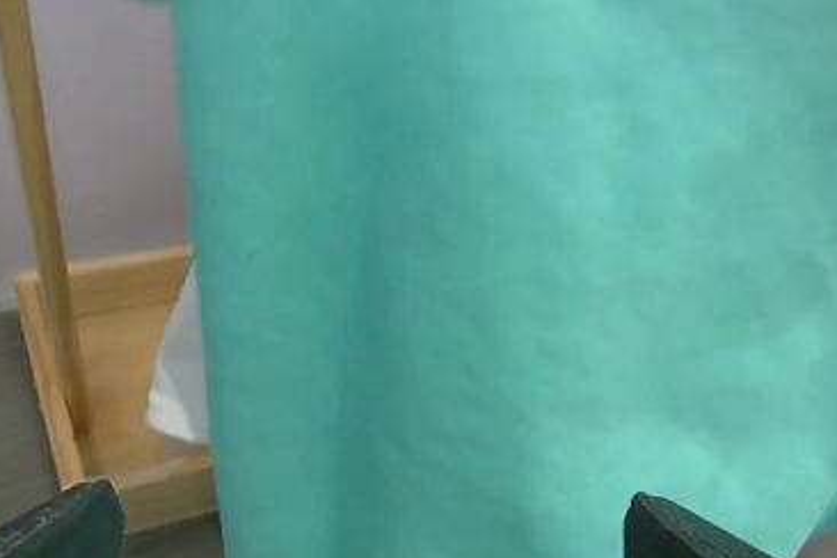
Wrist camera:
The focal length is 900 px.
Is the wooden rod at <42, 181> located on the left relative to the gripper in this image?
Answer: Yes.
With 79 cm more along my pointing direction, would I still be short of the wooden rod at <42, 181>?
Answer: No.
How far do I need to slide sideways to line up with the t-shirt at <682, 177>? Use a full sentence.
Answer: The left-right offset of the t-shirt at <682, 177> with respect to the end effector is 9.0 cm to the right.
